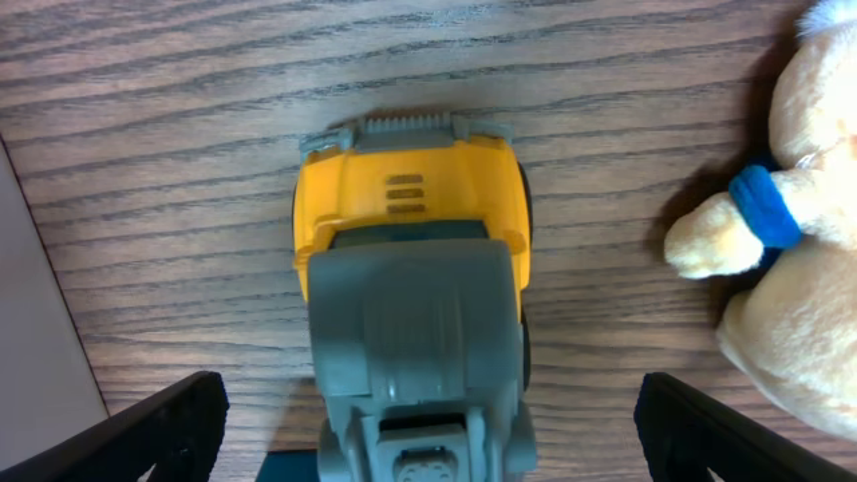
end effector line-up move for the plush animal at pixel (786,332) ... 9.3 centimetres to the right, 0.4 centimetres up
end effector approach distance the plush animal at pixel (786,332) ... 1.9 centimetres
